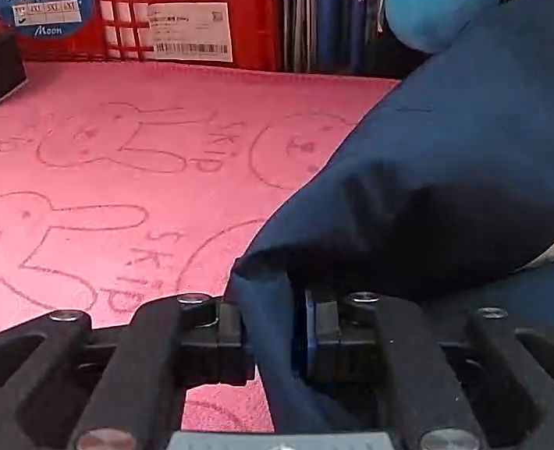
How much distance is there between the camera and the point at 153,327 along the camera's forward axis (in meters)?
0.095

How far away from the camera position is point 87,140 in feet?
1.091

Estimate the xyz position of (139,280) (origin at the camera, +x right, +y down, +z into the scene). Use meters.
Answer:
(-0.058, 0.024, 0.244)

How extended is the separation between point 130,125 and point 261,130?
0.269 feet

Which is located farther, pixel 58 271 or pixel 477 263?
pixel 58 271

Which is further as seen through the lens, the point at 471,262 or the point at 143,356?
the point at 471,262

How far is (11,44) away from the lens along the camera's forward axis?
0.379 m

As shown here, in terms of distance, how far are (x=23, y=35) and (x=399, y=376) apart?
438 millimetres

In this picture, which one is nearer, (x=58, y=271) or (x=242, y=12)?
(x=58, y=271)

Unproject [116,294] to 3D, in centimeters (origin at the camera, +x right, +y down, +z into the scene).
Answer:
(-6.7, 3.0, 23.8)

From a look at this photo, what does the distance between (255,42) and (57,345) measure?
316mm

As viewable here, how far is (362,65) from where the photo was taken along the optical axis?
379 millimetres

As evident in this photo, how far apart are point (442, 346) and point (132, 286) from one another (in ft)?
0.567

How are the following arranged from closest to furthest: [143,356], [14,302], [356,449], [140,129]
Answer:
[356,449], [143,356], [14,302], [140,129]

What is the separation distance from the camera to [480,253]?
0.177 metres

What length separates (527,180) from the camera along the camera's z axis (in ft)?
0.569

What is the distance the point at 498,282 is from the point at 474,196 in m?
0.040

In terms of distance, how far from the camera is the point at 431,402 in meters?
0.072

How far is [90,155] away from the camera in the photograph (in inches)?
12.62

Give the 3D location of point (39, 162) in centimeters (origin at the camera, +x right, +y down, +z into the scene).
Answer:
(-13.8, -3.3, 31.8)

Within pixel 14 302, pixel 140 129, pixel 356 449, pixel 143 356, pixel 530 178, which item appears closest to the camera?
pixel 356 449

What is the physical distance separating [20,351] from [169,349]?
25 millimetres

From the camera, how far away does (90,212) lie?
281 millimetres
